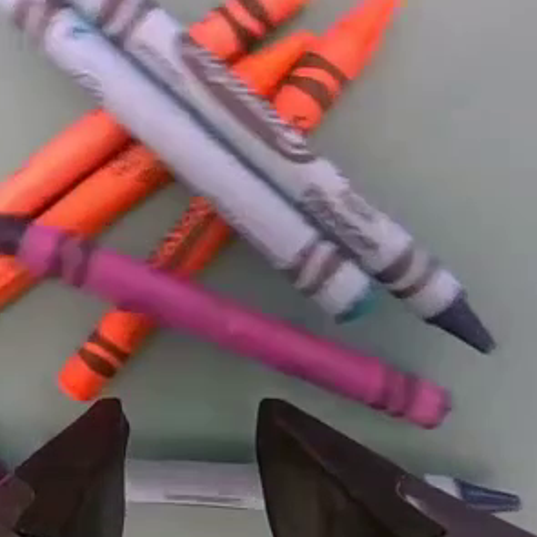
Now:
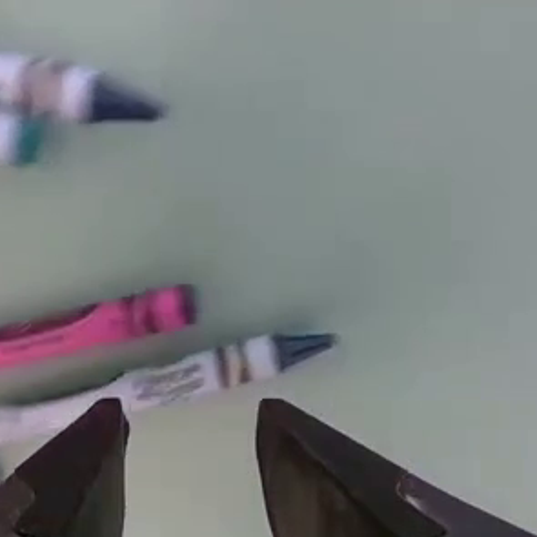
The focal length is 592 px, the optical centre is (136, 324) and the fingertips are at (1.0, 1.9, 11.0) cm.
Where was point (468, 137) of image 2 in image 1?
out of view
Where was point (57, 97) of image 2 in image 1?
[417, 286]
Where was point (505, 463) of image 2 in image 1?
out of view
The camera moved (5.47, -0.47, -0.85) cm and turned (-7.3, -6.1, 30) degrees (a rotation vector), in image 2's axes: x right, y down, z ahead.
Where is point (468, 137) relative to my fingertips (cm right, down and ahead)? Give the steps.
Match in image 1: out of view, so can't triangulate
Estimated depth: about 10.0 cm
Right of the camera = (x - centre x) * depth / focal length = (468 - 136) * 10.0 / 592 = 5.6 cm
Down from the camera = (y - centre y) * depth / focal length = (137 - 324) * 10.0 / 592 = -3.2 cm
Offset = (right, down, depth) - fingertips = (5.6, -3.2, 10.0) - (1.0, 1.9, 11.0) = (4.6, -5.1, -1.0) cm
Is that point where the fingertips would close? no
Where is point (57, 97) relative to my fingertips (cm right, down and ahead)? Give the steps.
Match in image 1: (417, 286)
Lens distortion: small
With the camera's turn undone = (417, 286) rotated by (7.3, 6.1, -30) degrees = (423, 42)
Disparity in x = 423 - 57 = 366 px
Pixels from centre = 423 - 136 = 287 px
Depth = (focal length * move right - pixels from centre * move ahead) / disparity = (592 * 5.47 - 287 * (-0.85)) / 366 = (3238.24 - (-243.95)) / 366 = 3482.19 / 366 = 9.5 cm
Right of the camera = (x - centre x) * depth / focal length = (57 - 136) * 9.5 / 592 = -1.3 cm
Down from the camera = (y - centre y) * depth / focal length = (97 - 324) * 9.5 / 592 = -3.6 cm
Offset = (right, down, depth) - fingertips = (-1.3, -3.6, 9.5) - (1.0, 1.9, 11.0) = (-2.3, -5.5, -1.5) cm
Is that point where the fingertips would close? no
